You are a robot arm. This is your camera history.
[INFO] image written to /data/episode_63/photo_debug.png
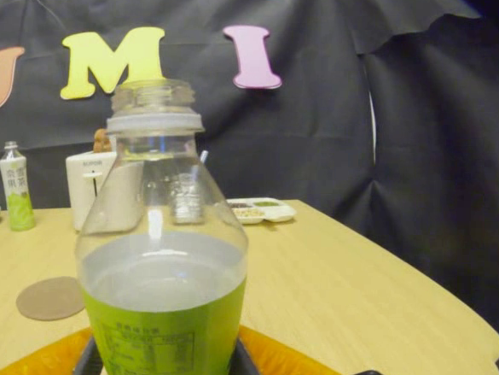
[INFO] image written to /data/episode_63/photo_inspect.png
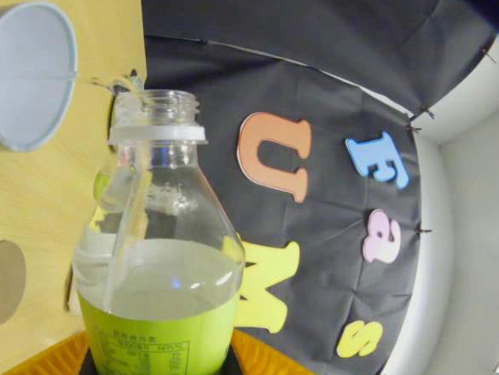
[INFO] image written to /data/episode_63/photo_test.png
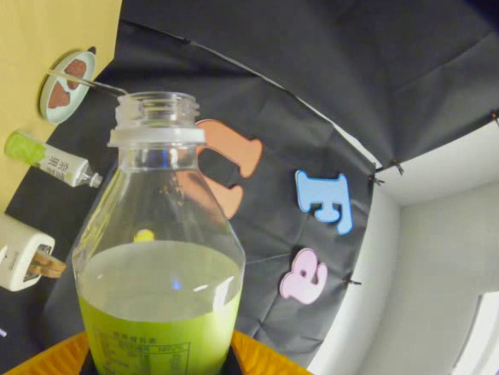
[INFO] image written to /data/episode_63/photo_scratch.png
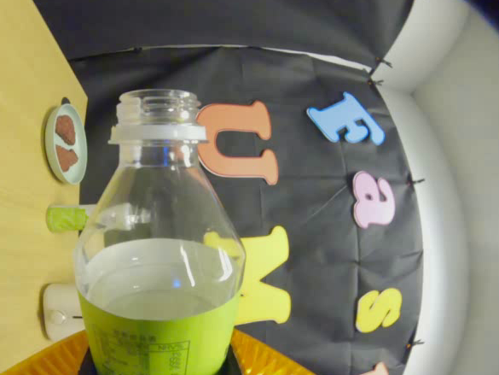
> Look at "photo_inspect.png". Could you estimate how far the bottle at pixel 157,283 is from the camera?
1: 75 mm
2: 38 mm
1
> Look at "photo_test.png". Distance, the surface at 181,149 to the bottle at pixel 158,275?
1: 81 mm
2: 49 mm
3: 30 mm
2
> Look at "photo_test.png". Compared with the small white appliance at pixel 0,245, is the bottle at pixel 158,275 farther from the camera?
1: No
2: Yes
1
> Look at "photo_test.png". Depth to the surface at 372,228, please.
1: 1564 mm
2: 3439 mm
1
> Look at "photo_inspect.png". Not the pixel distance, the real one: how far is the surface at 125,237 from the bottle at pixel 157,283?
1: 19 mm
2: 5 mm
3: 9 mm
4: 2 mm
1
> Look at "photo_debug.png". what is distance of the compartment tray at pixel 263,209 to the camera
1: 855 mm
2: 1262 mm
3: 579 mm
3
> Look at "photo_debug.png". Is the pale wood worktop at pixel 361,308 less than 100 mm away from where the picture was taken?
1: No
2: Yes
1
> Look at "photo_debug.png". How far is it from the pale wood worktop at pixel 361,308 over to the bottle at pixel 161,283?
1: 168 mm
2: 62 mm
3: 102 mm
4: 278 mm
4
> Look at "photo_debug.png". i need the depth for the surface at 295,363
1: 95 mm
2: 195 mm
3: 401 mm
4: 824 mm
1
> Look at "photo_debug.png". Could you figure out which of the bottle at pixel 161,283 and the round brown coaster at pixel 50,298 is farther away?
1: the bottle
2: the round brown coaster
2
